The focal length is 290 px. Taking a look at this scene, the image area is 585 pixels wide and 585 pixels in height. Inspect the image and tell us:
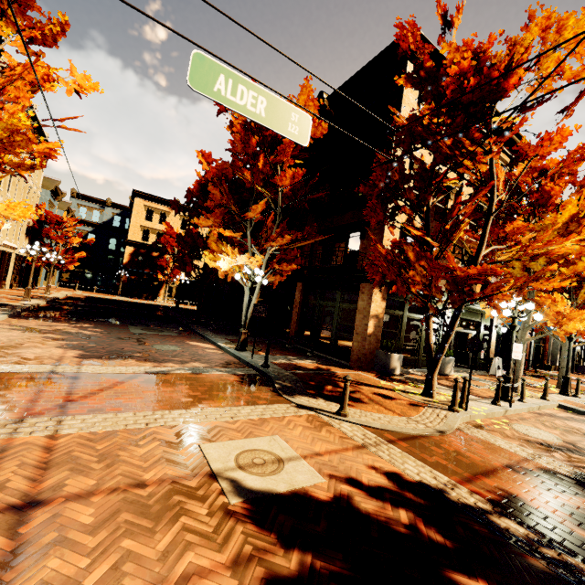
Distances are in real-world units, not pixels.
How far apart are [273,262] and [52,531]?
910 centimetres

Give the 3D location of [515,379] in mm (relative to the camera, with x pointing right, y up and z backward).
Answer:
(9055, -3537, -11852)

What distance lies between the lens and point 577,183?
34.2ft

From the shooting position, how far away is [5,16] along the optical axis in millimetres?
8305

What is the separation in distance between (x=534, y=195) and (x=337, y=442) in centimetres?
1266

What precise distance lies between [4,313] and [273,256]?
1390 centimetres

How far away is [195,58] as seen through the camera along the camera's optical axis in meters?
3.42

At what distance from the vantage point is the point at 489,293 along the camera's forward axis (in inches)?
321

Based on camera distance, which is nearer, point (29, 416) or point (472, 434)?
point (29, 416)

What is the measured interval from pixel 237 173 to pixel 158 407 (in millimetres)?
9946

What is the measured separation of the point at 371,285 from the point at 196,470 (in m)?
9.68

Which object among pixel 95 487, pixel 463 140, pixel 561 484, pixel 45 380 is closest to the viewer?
pixel 95 487

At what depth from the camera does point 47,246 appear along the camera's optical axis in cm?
2828

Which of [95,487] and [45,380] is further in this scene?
[45,380]

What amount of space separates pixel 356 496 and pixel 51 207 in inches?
1662

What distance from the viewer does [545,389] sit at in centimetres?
1127

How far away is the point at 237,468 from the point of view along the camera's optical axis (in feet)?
12.7

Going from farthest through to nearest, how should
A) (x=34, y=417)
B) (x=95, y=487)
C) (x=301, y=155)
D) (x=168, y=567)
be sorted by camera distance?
1. (x=301, y=155)
2. (x=34, y=417)
3. (x=95, y=487)
4. (x=168, y=567)

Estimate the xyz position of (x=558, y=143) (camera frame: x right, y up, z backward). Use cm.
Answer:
(627, 351, -688)

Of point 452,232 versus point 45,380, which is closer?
point 45,380

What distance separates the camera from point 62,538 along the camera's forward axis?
2.47 meters

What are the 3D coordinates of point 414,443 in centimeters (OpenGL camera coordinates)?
(231, -287, -555)

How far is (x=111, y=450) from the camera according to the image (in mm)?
3859
